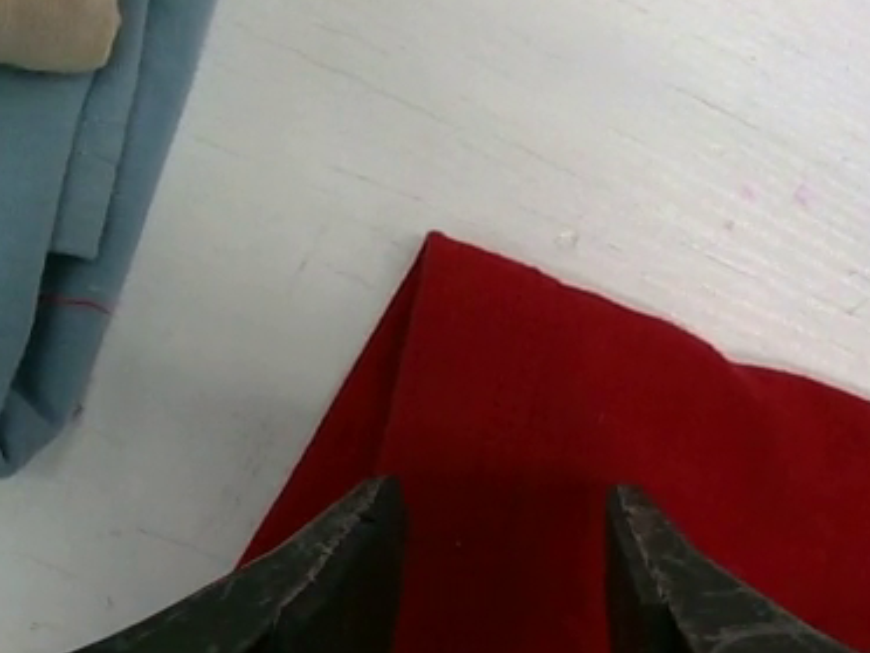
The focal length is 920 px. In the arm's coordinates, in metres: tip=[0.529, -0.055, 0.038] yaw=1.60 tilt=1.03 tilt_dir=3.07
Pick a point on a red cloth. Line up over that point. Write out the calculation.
Red cloth: at (506, 389)
Spot straight below the gripper: (492, 504)
Error right in the picture ≈ 0.002 m
Error up in the picture ≈ 0.020 m
Picture right, in the arm's axes = (cos(yaw), sin(yaw)) = (cos(1.60), sin(1.60)) = (-0.029, 1.000)
Picture up, in the arm's axes = (-sin(yaw), cos(yaw)) = (-1.000, -0.029)
Move = error right × picture right + error up × picture up = 0.002 × (-0.029, 1.000) + 0.020 × (-1.000, -0.029) = (-0.020, 0.001) m
Goal = tip + move = (0.529, -0.055) + (-0.020, 0.001) = (0.509, -0.054) m
Distance to move = √((-0.020)² + 0.001²) = 0.02002 m
Already lined up (within 0.02 m)? 0.02002 ≥ 0.02, so no
